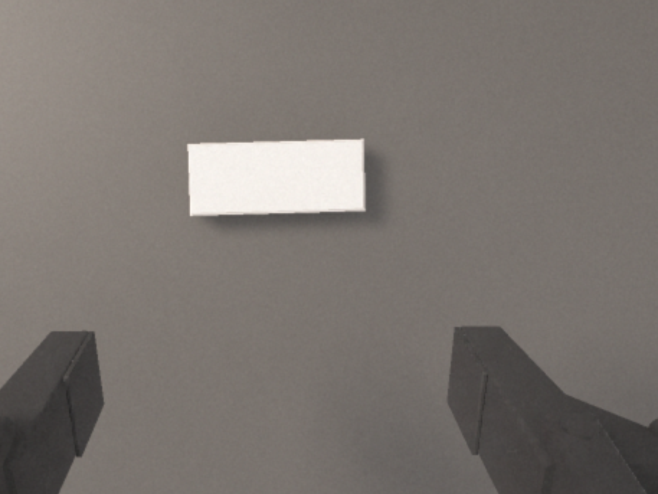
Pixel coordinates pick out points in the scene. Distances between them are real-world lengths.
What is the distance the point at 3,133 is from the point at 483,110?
17.8cm

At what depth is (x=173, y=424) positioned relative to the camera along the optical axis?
0.692 feet

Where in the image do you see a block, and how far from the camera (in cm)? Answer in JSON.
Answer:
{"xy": [277, 177], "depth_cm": 19.3}

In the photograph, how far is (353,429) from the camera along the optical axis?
22.1 centimetres

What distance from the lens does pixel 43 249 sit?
0.20 m

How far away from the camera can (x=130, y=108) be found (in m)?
0.20

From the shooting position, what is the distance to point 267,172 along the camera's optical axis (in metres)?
0.19

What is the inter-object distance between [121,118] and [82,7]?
0.04m

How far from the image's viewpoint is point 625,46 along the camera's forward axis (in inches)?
8.81

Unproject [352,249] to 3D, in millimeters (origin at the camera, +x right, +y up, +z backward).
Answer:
(8, -1, -215)

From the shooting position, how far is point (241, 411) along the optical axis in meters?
0.21

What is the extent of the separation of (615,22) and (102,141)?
195 mm

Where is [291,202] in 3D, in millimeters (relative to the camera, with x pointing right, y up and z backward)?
(-14, 15, -195)

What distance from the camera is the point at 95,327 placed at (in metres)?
0.20

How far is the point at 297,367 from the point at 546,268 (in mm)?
101
